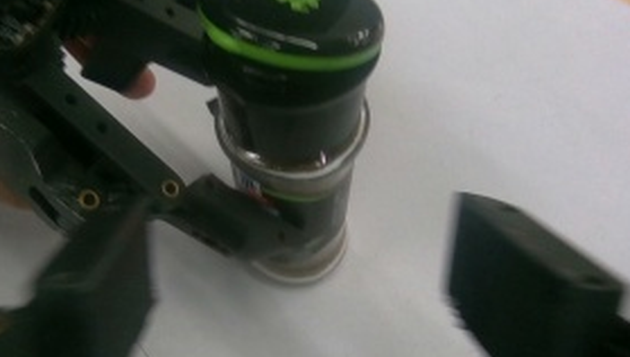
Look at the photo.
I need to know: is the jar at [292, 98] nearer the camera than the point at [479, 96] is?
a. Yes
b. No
a.
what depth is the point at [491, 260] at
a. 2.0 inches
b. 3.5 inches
b.
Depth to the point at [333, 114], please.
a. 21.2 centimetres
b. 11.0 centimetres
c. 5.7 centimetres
b.
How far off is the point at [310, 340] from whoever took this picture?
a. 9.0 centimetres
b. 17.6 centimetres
b.
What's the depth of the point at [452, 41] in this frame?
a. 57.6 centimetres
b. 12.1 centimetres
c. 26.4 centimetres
c.
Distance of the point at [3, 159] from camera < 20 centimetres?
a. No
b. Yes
b.
